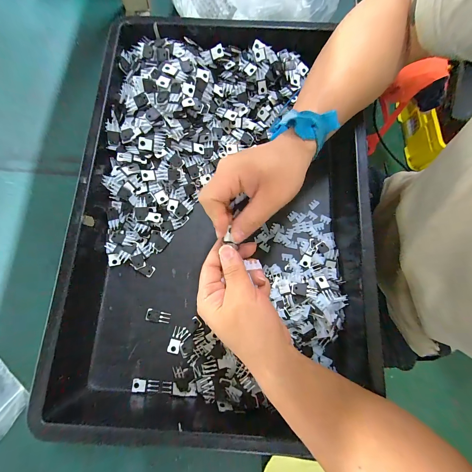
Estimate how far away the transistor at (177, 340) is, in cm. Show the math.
Edge pixels: (183, 327), (172, 354)
Actual size ≈ 4.0 cm
Size in the image = √((183 − 172)² + (354 − 327)²) = 29 px
Focal length ≈ 230 px
Depth = focal length × actual size / size in the image = 230 × 4.0 / 29 = 31.7 cm
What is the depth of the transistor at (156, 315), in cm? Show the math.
Edge pixels: (146, 313), (170, 320)
Actual size ≈ 3.5 cm
Size in the image = √((170 − 146)² + (320 − 313)²) = 25 px
Depth = focal length × actual size / size in the image = 230 × 3.5 / 25 = 32.2 cm
